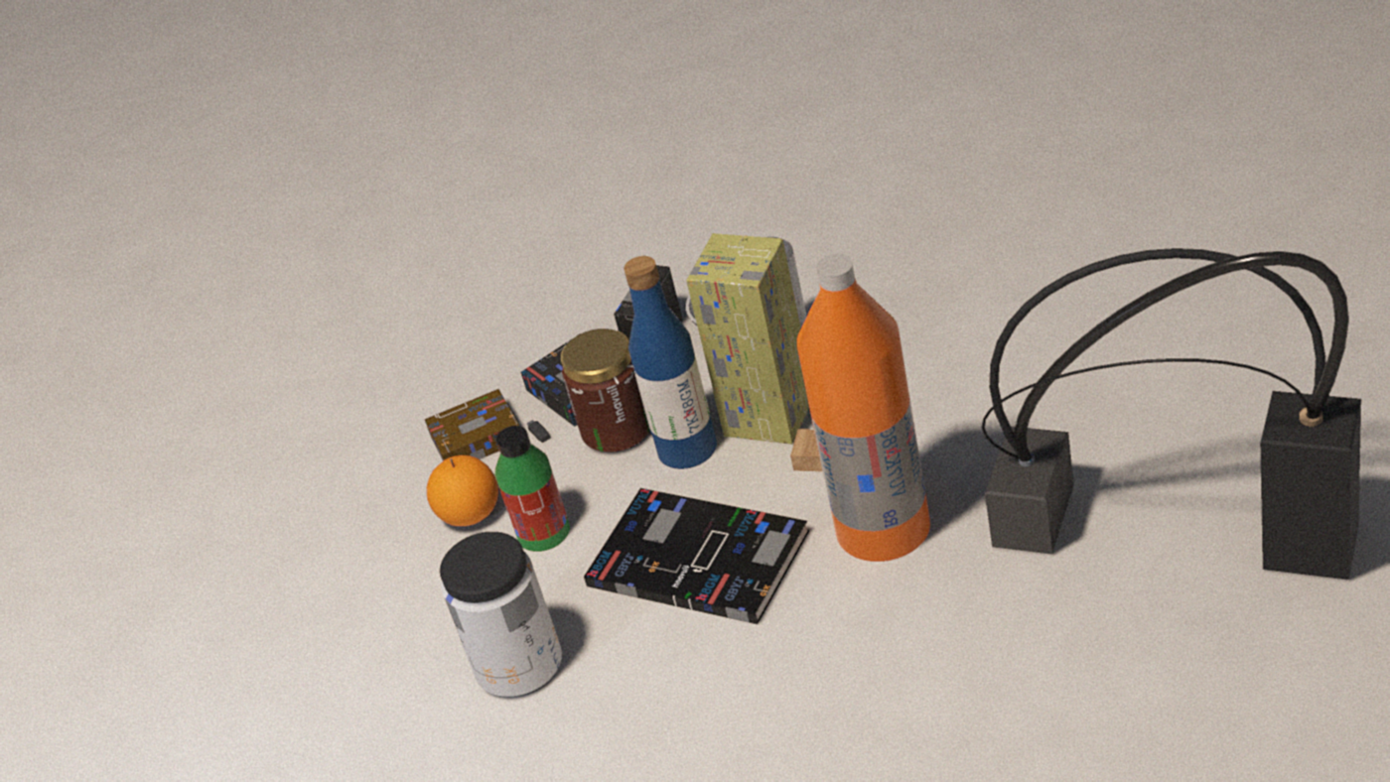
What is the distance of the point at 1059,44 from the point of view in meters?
2.50

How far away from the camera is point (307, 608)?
201.8 cm

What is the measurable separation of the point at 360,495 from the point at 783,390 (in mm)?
447

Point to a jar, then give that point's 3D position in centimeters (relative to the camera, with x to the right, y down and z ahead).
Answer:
(604, 390), at (-8.8, 0.0, 204.4)

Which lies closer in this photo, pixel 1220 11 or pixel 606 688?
pixel 606 688

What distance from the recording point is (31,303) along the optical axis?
8.200 feet

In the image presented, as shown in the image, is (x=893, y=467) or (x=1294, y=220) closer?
(x=893, y=467)

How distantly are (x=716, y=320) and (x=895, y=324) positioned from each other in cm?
23.8

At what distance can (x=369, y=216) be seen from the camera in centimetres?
250.2

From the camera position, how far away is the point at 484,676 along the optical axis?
1869 millimetres

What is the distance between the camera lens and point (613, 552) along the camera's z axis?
1.98 m

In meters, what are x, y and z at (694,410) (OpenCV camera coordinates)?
(0.000, 0.019, 2.026)

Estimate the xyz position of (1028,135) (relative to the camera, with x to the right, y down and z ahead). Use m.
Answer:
(0.375, -0.288, 2.376)

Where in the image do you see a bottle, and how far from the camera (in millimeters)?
(529, 491), 1966 millimeters

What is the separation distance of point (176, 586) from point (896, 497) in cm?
72.4

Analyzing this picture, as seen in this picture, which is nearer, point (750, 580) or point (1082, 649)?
point (1082, 649)

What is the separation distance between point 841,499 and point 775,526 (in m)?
0.10

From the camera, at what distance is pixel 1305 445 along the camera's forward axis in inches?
67.62

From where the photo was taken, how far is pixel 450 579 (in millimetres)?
1812
